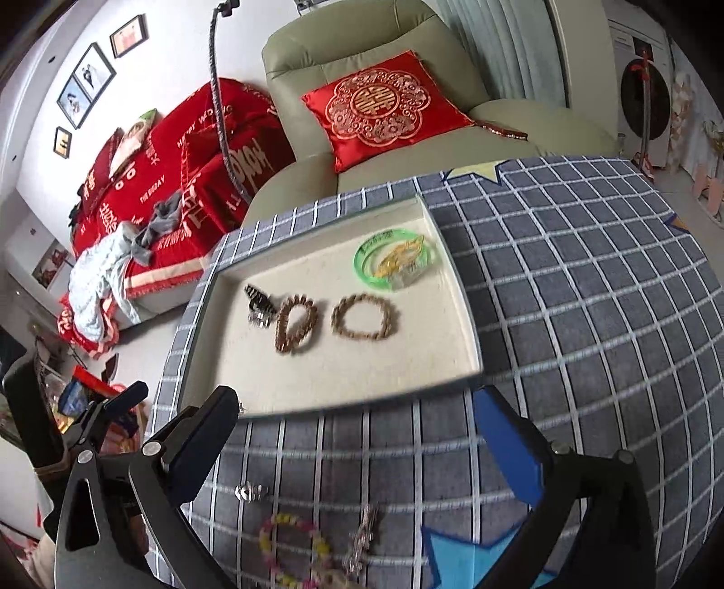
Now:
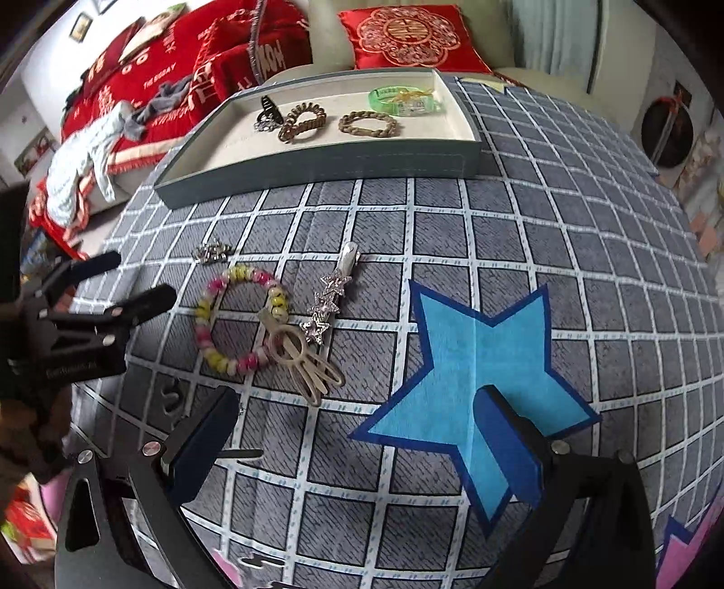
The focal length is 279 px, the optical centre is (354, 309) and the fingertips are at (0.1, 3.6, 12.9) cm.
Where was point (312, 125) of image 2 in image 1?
[305, 327]
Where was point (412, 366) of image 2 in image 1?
[425, 584]
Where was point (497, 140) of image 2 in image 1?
[504, 295]
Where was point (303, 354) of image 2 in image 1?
[347, 584]
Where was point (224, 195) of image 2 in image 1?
[246, 422]
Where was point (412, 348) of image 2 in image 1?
[425, 574]
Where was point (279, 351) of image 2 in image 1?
[330, 581]
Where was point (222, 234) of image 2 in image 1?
[257, 473]
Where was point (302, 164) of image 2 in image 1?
[311, 411]
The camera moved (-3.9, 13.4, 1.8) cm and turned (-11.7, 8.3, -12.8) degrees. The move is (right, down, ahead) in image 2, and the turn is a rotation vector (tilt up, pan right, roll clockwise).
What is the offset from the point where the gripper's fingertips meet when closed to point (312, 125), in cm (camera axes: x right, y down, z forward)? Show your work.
Same point in image 1: (305, 327)
Lens distortion: too large to triangulate
Depth ≈ 23.1 cm
Right of the camera ≈ -4.1 cm
Down from the camera ≈ -18.3 cm
From the fingertips = (right, down, depth) - fingertips = (-4.1, -18.3, 23.1) - (0.1, 3.6, 12.9) = (-4.2, -21.9, 10.2) cm
If I closed now, would that point be between the fingertips? no
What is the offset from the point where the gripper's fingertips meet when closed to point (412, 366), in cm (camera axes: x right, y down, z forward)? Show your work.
Same point in image 1: (425, 584)
Lens distortion: too large to triangulate
Depth ≈ 13.3 cm
Right of the camera = (x - centre x) · depth / focal length = (412 - 354) · 13.3 / 279 = 2.8 cm
Down from the camera = (y - centre y) · depth / focal length = (366 - 309) · 13.3 / 279 = 2.7 cm
From the fingertips = (right, down, depth) - fingertips = (2.8, 2.7, 13.3) - (0.1, 3.6, 12.9) = (2.7, -0.9, 0.4) cm
If I closed now, would that point be between the fingertips? maybe
